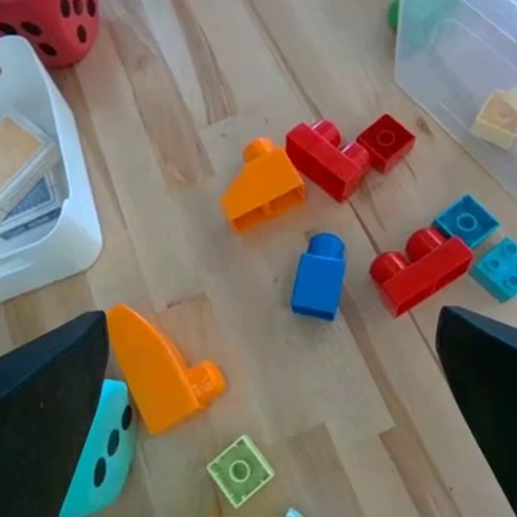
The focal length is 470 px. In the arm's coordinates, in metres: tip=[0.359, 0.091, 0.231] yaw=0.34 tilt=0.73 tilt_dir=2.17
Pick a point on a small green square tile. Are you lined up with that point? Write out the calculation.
Small green square tile: pixel (240, 471)
Spot straight below the gripper: (333, 395)
Gap right in the image ≈ -0.062 m
Gap up in the image ≈ -0.048 m
Image right, in the arm's axes = (cos(yaw), sin(yaw)) = (cos(0.34), sin(0.34)) = (0.943, 0.333)
Image up, in the arm's axes = (-sin(yaw), cos(yaw)) = (-0.333, 0.943)
Move = gap right · image right + gap up · image up = -0.062 · (0.943, 0.333) + (-0.048) · (-0.333, 0.943) = (-0.042, -0.066) m
New position = tip + move = (0.359, 0.091) + (-0.042, -0.066) = (0.317, 0.025) m
Distance to move = √((-0.042)² + (-0.066)²) = 0.078 m
Lined up (within 0.02 m)? 0.078 ≥ 0.02, so no
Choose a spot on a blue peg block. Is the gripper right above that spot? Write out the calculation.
Blue peg block: pixel (320, 270)
Spot straight below the gripper: (333, 395)
Gap right in the image ≈ -0.002 m
Gap up in the image ≈ 0.082 m
Image right, in the arm's axes = (cos(yaw), sin(yaw)) = (cos(0.34), sin(0.34)) = (0.943, 0.333)
Image up, in the arm's axes = (-sin(yaw), cos(yaw)) = (-0.333, 0.943)
Move = gap right · image right + gap up · image up = -0.002 · (0.943, 0.333) + 0.082 · (-0.333, 0.943) = (-0.029, 0.077) m
New position = tip + move = (0.359, 0.091) + (-0.029, 0.077) = (0.330, 0.168) m
Distance to move = √((-0.029)² + 0.077²) = 0.082 m
Lined up (within 0.02 m)? 0.082 ≥ 0.02, so no
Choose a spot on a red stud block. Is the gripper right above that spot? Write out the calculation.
Red stud block: pixel (333, 165)
Spot straight below the gripper: (333, 395)
Gap right in the image ≈ 0.013 m
Gap up in the image ≈ 0.163 m
Image right, in the arm's axes = (cos(yaw), sin(yaw)) = (cos(0.34), sin(0.34)) = (0.943, 0.333)
Image up, in the arm's axes = (-sin(yaw), cos(yaw)) = (-0.333, 0.943)
Move = gap right · image right + gap up · image up = 0.013 · (0.943, 0.333) + 0.163 · (-0.333, 0.943) = (-0.042, 0.158) m
New position = tip + move = (0.359, 0.091) + (-0.042, 0.158) = (0.317, 0.249) m
Distance to move = √((-0.042)² + 0.158²) = 0.163 m
Lined up (within 0.02 m)? 0.163 ≥ 0.02, so no
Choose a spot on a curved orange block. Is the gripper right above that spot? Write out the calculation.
Curved orange block: pixel (174, 388)
Spot straight below the gripper: (333, 395)
Gap right in the image ≈ -0.105 m
Gap up in the image ≈ 0.004 m
Image right, in the arm's axes = (cos(yaw), sin(yaw)) = (cos(0.34), sin(0.34)) = (0.943, 0.333)
Image up, in the arm's axes = (-sin(yaw), cos(yaw)) = (-0.333, 0.943)
Move = gap right · image right + gap up · image up = -0.105 · (0.943, 0.333) + 0.004 · (-0.333, 0.943) = (-0.100, -0.031) m
New position = tip + move = (0.359, 0.091) + (-0.100, -0.031) = (0.259, 0.060) m
Distance to move = √((-0.100)² + (-0.031)²) = 0.105 m
Lined up (within 0.02 m)? 0.105 ≥ 0.02, so no
